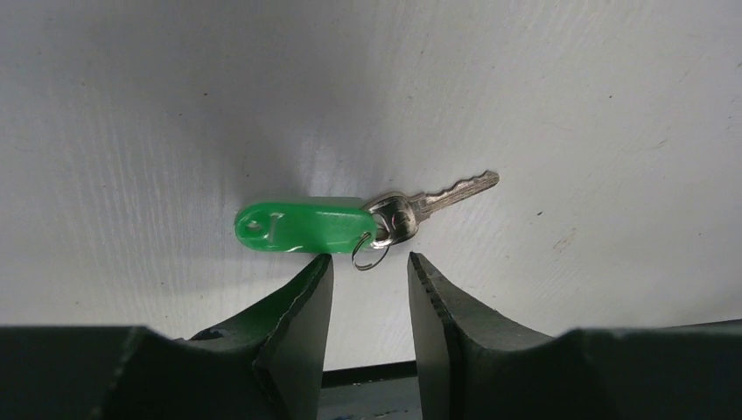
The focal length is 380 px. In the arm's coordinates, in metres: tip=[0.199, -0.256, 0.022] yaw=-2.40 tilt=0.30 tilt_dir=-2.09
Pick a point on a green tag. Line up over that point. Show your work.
Green tag: pixel (315, 227)
Going straight down, the gripper lands at: (370, 254)
Offset right in the image ≈ -0.020 m
Offset up in the image ≈ 0.024 m
Image right, in the arm's axes = (cos(yaw), sin(yaw)) = (cos(-2.40), sin(-2.40)) = (-0.737, -0.675)
Image up, in the arm's axes = (-sin(yaw), cos(yaw)) = (0.675, -0.737)
Move = offset right × image right + offset up × image up = -0.020 × (-0.737, -0.675) + 0.024 × (0.675, -0.737) = (0.031, -0.004) m
Target = tip + move = (0.199, -0.256) + (0.031, -0.004) = (0.230, -0.260) m
Length of the move = √(0.031² + (-0.004)²) = 0.031 m
Lined up already (within 0.02 m)? 0.031 ≥ 0.02, so no
